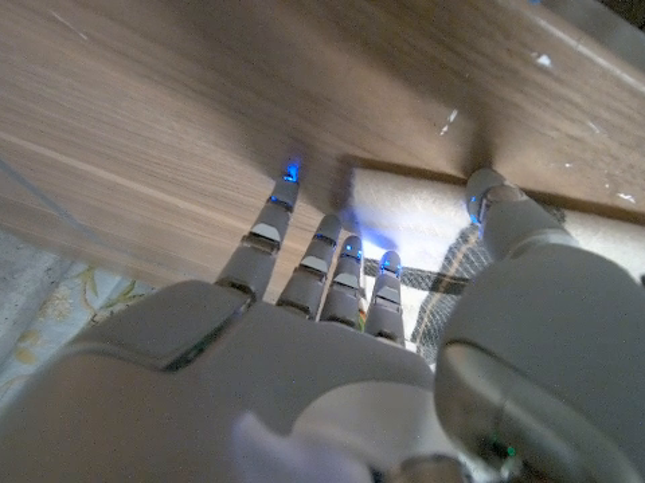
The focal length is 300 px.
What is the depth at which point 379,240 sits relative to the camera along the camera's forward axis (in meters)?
0.212

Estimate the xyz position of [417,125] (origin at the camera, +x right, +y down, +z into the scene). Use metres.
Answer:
(0.042, -0.047, 0.128)

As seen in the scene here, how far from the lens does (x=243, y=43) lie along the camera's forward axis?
0.420ft

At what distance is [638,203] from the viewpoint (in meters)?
0.117

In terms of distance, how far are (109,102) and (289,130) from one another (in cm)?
11.0

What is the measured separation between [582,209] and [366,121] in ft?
0.375

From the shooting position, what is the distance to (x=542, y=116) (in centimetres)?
10.5

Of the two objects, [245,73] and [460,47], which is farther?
[245,73]

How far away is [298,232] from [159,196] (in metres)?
0.128

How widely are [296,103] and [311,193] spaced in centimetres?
6.2

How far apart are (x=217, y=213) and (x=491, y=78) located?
228 millimetres

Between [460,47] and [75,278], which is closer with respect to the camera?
[460,47]

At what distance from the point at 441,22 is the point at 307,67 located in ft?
0.178

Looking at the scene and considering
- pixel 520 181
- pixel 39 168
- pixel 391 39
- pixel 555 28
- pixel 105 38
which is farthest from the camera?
pixel 39 168

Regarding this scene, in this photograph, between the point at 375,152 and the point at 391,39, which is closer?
the point at 391,39

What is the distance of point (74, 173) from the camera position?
295 millimetres

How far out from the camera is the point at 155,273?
554 millimetres

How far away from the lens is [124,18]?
0.139 metres

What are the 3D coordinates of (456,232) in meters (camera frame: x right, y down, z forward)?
(0.084, -0.005, 0.176)

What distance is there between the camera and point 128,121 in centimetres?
20.0

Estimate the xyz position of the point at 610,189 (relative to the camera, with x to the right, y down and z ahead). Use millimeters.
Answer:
(129, -22, 117)

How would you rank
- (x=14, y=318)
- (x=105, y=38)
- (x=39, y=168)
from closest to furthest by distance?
(x=105, y=38) → (x=39, y=168) → (x=14, y=318)

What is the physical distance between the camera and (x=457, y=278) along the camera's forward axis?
222mm
